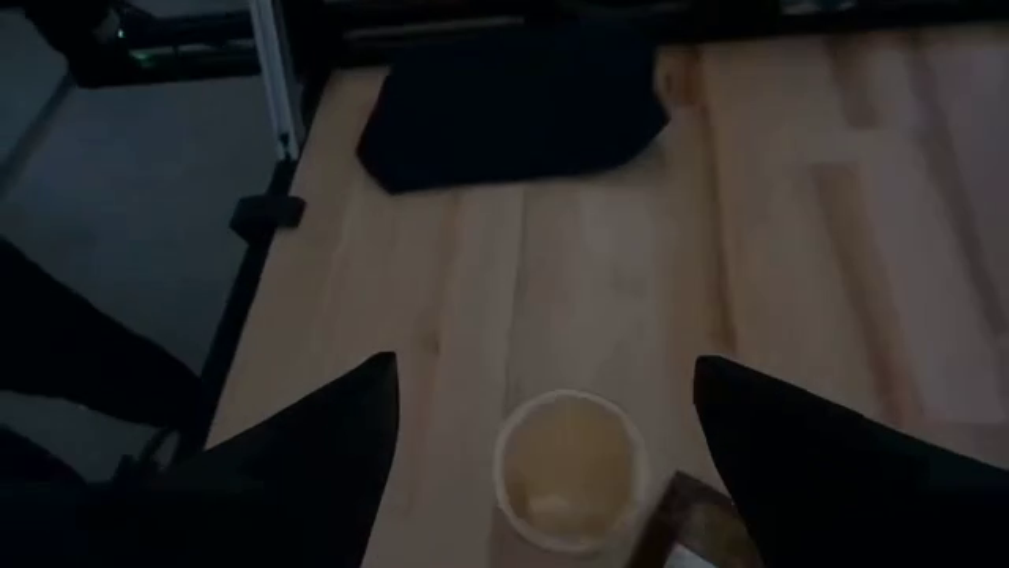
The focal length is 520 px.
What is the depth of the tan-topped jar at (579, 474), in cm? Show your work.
Real size ≈ 5.6 cm
Edges: (492, 474), (648, 474)
Size in the image = 648 − 492 = 156 px
Distance = focal length × real size ÷ size in the image = 520 × 5.6 ÷ 156 = 18.7 cm
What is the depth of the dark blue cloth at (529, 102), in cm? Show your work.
Real size ≈ 23.3 cm
Edges: (369, 119), (654, 90)
Size in the image = √((654 − 369)² + (119 − 90)²) = 286 px
Distance = focal length × real size ÷ size in the image = 520 × 23.3 ÷ 286 = 42.4 cm
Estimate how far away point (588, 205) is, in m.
0.37
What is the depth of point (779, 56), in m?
0.41
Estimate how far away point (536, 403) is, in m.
0.20
